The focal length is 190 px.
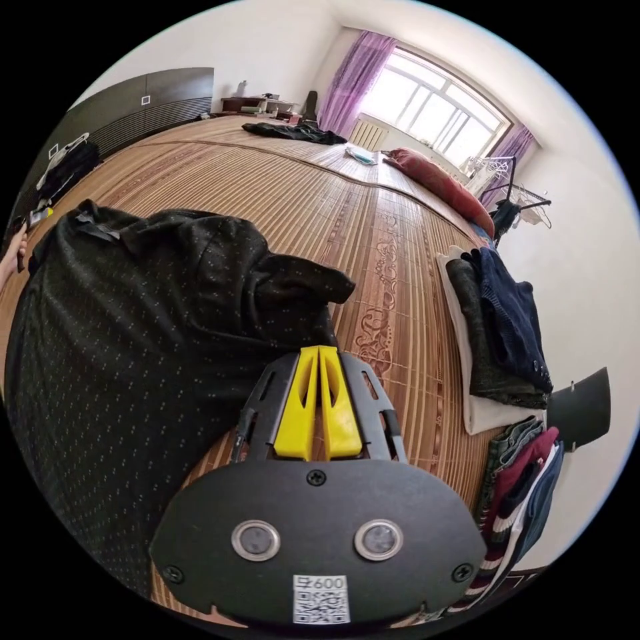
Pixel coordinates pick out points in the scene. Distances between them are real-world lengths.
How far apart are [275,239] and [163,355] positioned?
0.224m

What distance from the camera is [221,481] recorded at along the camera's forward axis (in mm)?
39

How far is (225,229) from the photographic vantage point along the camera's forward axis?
0.219m

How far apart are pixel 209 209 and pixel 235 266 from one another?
0.179m

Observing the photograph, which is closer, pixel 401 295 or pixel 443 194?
pixel 401 295

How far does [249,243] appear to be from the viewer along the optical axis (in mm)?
219

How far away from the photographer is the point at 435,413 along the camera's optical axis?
201mm

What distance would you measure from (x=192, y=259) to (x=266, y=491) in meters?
0.254

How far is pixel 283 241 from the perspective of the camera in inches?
10.71

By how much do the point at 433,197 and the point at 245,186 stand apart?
873 mm

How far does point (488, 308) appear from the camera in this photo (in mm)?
209

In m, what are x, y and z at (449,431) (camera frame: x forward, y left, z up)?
(0.194, -0.170, -0.138)

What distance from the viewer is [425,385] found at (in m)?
0.217

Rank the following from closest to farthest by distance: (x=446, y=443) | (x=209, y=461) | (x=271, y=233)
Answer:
(x=209, y=461) → (x=446, y=443) → (x=271, y=233)

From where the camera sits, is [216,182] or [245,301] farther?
[216,182]

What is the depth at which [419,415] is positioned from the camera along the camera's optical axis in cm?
19.5

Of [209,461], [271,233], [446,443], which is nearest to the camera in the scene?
[209,461]

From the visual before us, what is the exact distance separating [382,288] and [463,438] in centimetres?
25.8

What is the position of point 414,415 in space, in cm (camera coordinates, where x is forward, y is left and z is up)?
(19.4, -11.1, -10.4)

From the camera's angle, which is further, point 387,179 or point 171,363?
point 387,179

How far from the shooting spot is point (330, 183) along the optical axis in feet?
1.399

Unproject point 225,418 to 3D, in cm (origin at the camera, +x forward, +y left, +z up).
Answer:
(15.1, 9.2, -8.5)

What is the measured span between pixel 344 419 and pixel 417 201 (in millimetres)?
692
